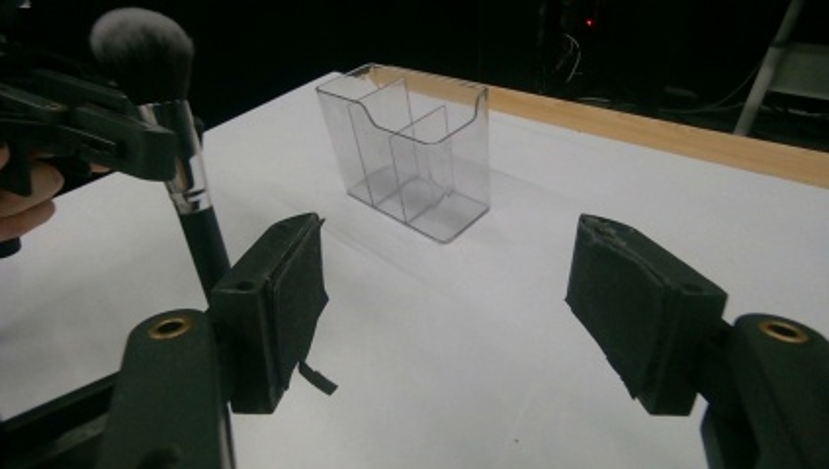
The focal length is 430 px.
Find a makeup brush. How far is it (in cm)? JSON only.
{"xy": [139, 42], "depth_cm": 17.1}
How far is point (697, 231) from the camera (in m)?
0.297
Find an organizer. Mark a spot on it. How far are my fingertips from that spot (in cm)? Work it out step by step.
Where the fingertips would meet: at (447, 259), depth ≈ 11.2 cm
Organizer: at (431, 153), depth ≈ 27.2 cm
Forward = object depth - fingertip depth = 27.2 - 11.2 = 16.0 cm
Right of the fingertips ≈ 0.2 cm
Down from the fingertips ≈ -5.8 cm
Total distance = √(forward² + right² + down²) = √(16.0² + 0.2² + (-5.8)²) = 17.0 cm
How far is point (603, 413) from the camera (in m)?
0.212
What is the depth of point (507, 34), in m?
1.406
